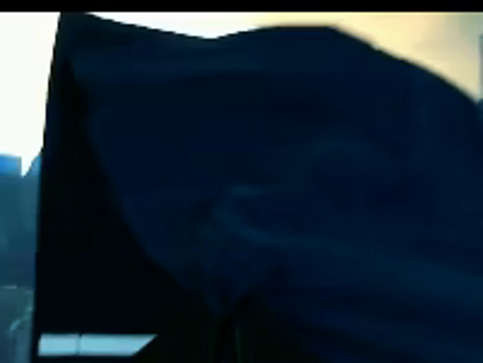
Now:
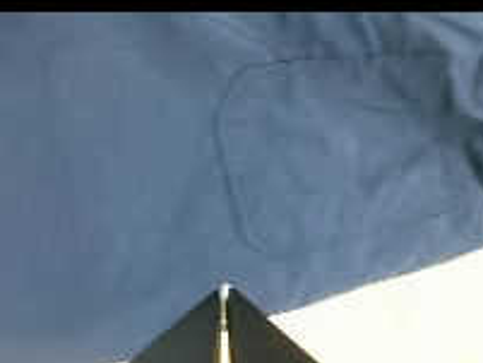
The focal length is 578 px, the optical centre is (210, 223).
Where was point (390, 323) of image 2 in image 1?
out of view
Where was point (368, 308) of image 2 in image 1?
out of view
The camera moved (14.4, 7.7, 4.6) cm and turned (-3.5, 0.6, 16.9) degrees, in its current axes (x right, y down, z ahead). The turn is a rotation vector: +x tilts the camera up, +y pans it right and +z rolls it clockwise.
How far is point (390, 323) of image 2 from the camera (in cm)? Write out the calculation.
Same point in image 1: out of view, so can't triangulate
Estimated depth: about 38.1 cm
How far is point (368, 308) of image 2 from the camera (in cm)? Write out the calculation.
Same point in image 1: out of view, so can't triangulate
Estimated depth: about 37.5 cm
